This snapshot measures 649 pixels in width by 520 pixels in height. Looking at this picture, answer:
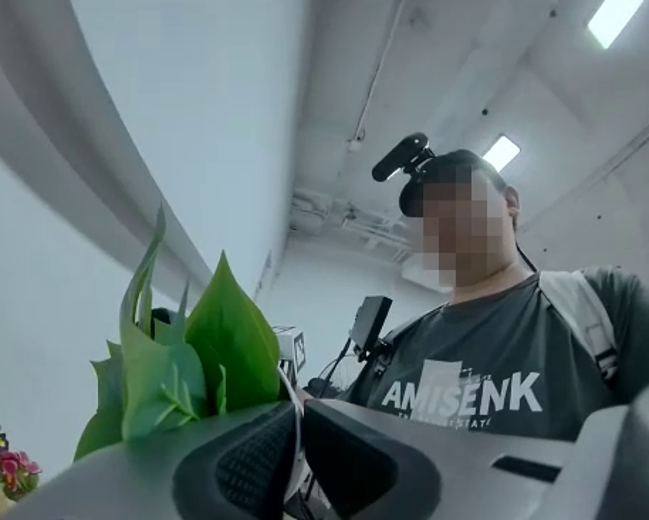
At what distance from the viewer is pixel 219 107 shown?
0.534m

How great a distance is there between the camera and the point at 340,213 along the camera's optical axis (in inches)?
107.95

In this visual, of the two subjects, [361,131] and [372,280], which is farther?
[372,280]

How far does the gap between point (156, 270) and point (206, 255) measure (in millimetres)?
204

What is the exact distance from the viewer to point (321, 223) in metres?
2.941

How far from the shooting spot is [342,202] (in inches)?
102.90

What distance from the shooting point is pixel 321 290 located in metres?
2.850

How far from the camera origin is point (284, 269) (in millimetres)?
2893

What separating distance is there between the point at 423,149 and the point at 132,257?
794 millimetres

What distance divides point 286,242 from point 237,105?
97.88 inches

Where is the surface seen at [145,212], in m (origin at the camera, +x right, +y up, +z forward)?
(-0.498, 0.158, 0.492)

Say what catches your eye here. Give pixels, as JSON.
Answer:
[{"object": "dark cap", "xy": [456, 172]}]

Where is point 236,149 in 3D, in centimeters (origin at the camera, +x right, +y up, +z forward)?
(-31.8, 42.9, 74.9)

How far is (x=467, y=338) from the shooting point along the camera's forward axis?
0.744 feet

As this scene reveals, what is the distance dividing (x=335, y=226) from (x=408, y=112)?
1.606 m

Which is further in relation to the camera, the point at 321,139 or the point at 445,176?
the point at 321,139

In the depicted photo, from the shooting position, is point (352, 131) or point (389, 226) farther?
point (389, 226)

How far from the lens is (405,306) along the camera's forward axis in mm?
2993
